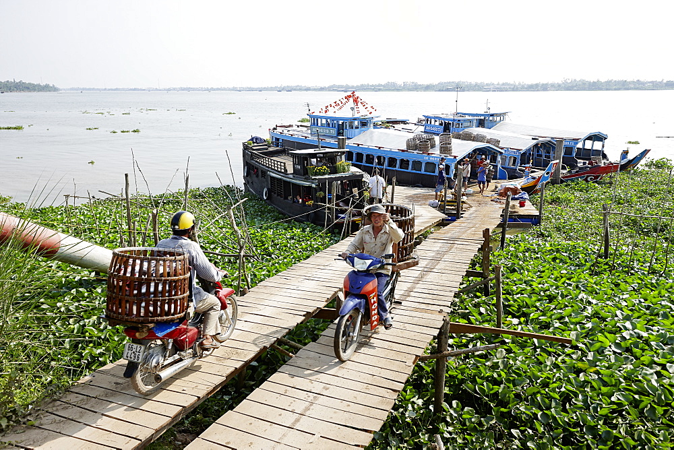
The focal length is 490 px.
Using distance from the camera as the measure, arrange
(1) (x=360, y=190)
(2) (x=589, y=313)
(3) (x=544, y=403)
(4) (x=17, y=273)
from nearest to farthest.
(4) (x=17, y=273)
(3) (x=544, y=403)
(2) (x=589, y=313)
(1) (x=360, y=190)

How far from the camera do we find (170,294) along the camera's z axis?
4.47 metres

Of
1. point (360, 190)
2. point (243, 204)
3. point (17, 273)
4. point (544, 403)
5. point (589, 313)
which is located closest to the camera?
point (17, 273)

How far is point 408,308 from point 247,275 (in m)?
4.05

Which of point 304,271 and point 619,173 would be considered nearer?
point 304,271

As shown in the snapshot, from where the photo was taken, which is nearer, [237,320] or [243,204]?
[237,320]

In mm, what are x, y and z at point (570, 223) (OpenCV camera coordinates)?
(7702, -56, 16234)

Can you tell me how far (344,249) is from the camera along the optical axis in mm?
10320

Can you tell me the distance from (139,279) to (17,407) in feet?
5.03

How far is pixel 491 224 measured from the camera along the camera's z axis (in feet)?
43.3

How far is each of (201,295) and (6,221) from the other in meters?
2.95

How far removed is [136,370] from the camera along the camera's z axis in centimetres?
452

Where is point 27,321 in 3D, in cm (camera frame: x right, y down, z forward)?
(-300, 94, 478)

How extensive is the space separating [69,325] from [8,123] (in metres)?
76.7

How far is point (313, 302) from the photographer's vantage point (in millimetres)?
7281

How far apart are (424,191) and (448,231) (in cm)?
796

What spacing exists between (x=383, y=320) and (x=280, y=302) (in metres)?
1.81

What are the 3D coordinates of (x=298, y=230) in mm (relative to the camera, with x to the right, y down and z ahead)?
(-1209, 160, 15625)

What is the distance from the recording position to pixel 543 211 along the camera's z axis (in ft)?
60.8

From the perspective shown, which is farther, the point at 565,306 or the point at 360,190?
the point at 360,190

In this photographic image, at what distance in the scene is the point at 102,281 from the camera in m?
9.49

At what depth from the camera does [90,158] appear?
127 ft

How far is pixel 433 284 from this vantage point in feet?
26.9
